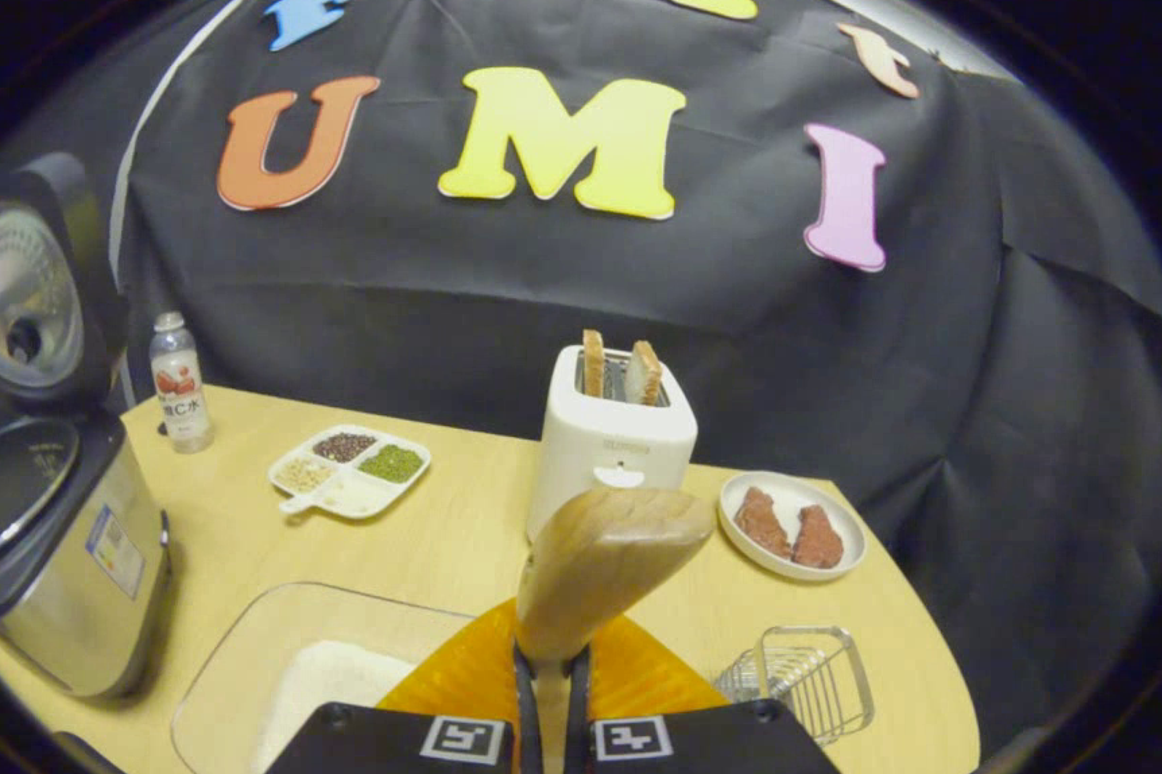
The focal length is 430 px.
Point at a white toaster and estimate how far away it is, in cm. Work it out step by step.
Pixel: (612, 444)
Edges: (540, 439), (688, 463)
Size in the image = √((688 − 540)² + (463 − 439)²) = 150 px
Physical size ≈ 11.7 cm
Distance from the camera = focal length × physical size ÷ size in the image = 430 × 11.7 ÷ 150 = 33.5 cm
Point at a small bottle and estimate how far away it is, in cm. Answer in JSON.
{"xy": [175, 366], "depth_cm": 36.1}
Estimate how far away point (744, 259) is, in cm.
55.9
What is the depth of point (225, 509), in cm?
35.8
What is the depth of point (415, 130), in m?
0.49
